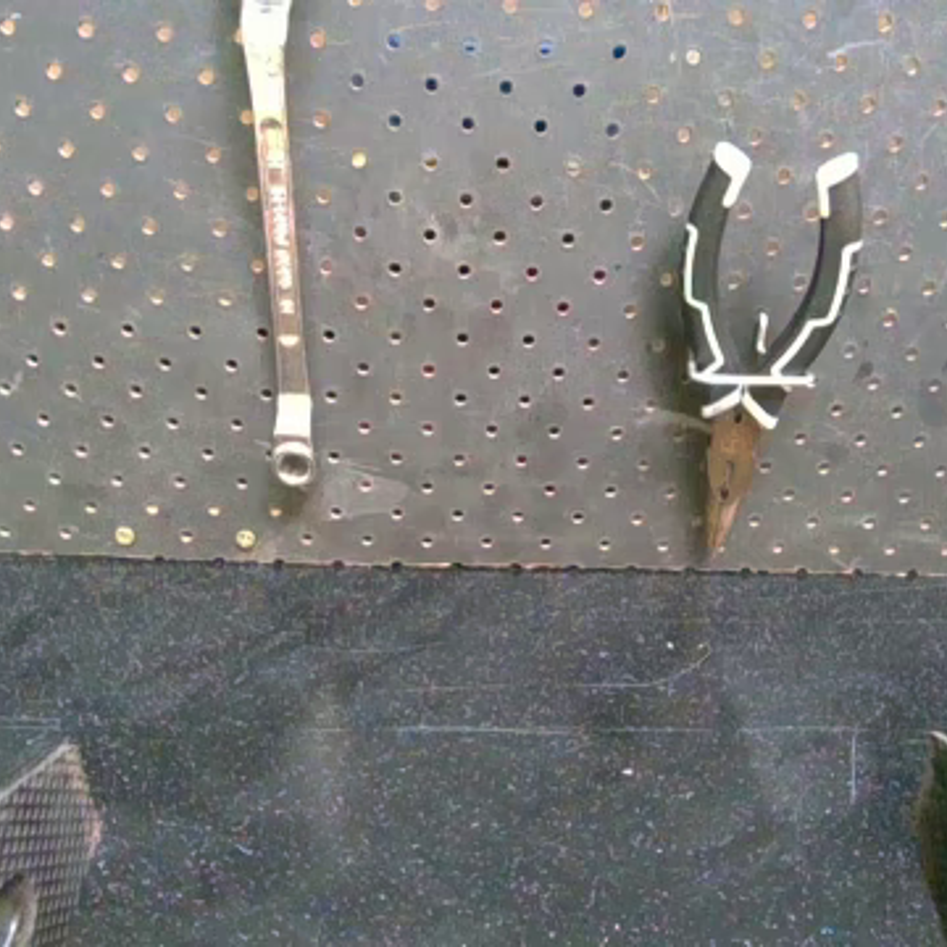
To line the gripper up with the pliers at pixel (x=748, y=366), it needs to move 8.8 cm right.
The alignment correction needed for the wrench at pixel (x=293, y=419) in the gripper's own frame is 8.9 cm left and 5.6 cm down.
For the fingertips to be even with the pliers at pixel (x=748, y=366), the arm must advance 25.5 cm.
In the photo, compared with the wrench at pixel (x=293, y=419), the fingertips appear lower.
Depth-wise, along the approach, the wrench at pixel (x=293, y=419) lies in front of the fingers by 23.3 cm.
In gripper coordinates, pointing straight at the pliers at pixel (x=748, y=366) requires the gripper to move down.
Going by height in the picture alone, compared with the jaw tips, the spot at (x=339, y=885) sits lower.
